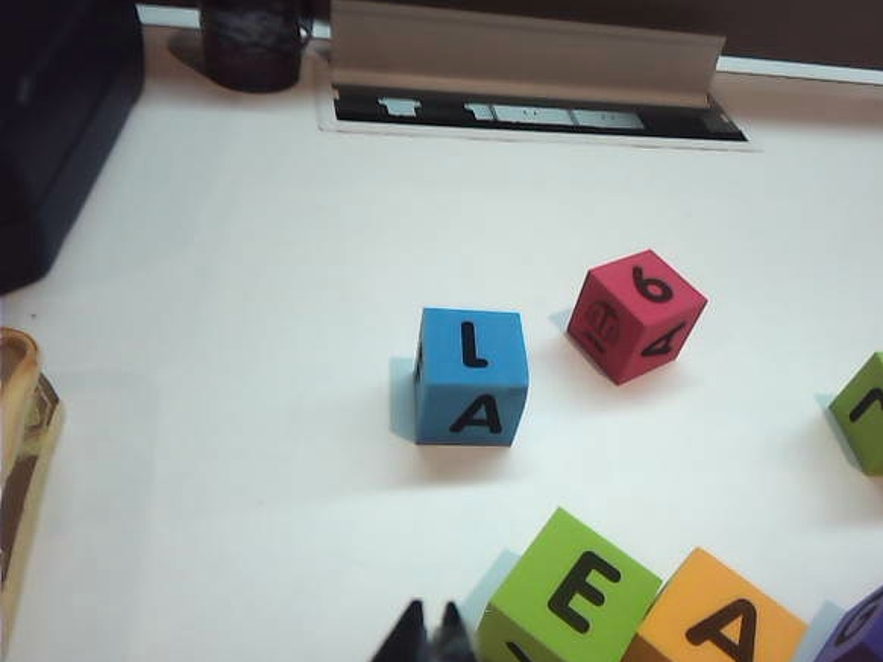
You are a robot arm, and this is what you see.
Measure how far the yellow-orange block near (x=719, y=644) sits above or below the gripper's centerline in the wrist view. In centimeters, please.
down by 14 cm
Could you tell me how far to the left or right the red block near (x=637, y=316) is from the fingers (centimeters)?
right by 8 cm
If you want to line up with the yellow-orange block near (x=719, y=644), is it a left or a right move?
right
how far r the fingers from the blue block near (x=472, y=377)
In centimeters, please.
23 cm
